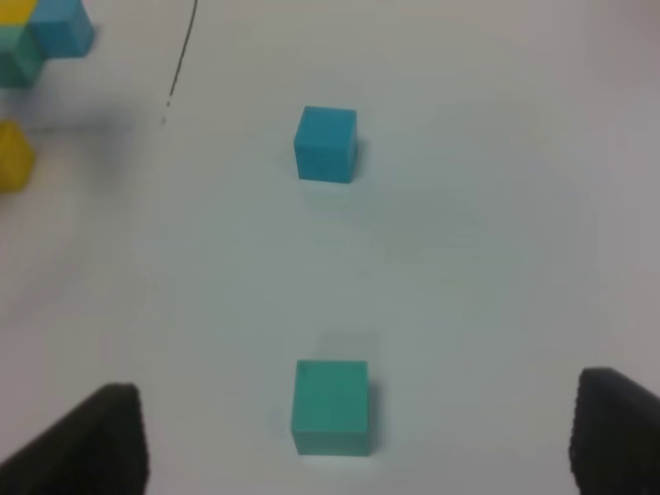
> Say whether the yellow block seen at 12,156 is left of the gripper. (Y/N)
Y
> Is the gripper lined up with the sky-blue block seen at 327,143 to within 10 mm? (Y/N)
N
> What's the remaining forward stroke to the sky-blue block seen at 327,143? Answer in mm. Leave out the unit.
321
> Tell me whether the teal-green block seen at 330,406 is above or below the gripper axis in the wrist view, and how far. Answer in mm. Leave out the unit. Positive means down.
120
